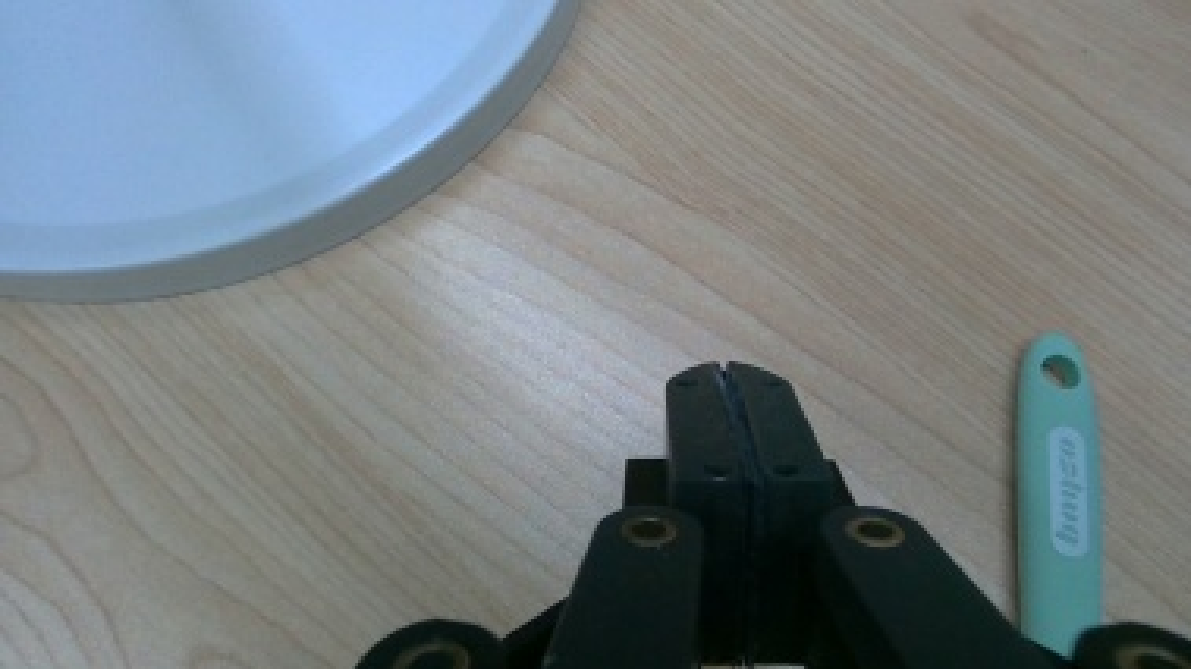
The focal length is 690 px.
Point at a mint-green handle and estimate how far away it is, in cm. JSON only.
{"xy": [1057, 485], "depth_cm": 12.9}
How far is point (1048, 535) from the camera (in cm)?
12.6
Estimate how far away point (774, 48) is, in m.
0.171
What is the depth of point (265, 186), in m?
0.146
